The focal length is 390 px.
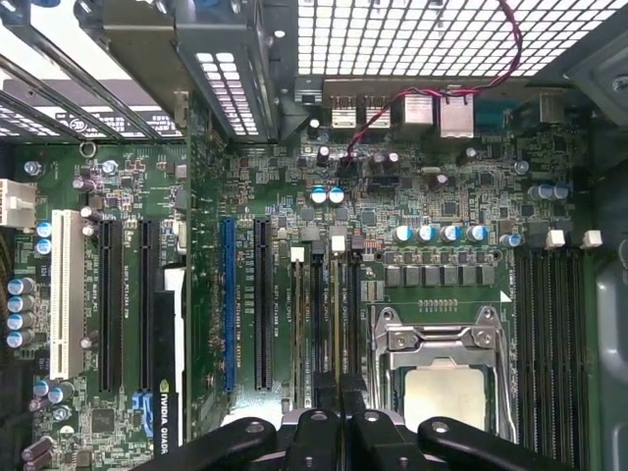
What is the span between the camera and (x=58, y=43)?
118 mm

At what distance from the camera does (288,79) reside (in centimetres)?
18.2

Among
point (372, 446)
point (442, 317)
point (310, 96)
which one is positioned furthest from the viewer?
point (442, 317)

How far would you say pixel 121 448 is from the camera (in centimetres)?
20.6

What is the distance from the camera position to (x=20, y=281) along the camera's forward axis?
0.199m

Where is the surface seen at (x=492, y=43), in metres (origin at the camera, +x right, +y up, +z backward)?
(0.071, 0.078, -0.152)

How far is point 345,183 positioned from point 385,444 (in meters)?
0.147

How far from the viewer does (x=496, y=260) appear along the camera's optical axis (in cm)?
21.6

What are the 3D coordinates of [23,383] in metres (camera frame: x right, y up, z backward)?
(-0.147, -0.072, -0.196)

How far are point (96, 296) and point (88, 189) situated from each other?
2.28 inches

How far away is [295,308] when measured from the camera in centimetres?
20.9

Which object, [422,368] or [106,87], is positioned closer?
[106,87]

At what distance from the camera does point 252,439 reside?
0.096 meters

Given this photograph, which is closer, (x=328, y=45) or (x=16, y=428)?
(x=328, y=45)

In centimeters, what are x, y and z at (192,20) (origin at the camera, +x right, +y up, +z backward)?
(-3.3, 6.0, -10.5)

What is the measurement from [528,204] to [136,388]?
23.8cm

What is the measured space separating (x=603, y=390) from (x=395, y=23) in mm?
221

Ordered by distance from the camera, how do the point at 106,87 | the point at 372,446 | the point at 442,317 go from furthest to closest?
the point at 442,317 → the point at 106,87 → the point at 372,446

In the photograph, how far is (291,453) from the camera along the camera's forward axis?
8.8cm

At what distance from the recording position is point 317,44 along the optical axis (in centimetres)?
15.4

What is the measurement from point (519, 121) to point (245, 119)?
14.9 centimetres

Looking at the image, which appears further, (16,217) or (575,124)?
(575,124)

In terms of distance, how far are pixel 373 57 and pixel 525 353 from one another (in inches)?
6.77
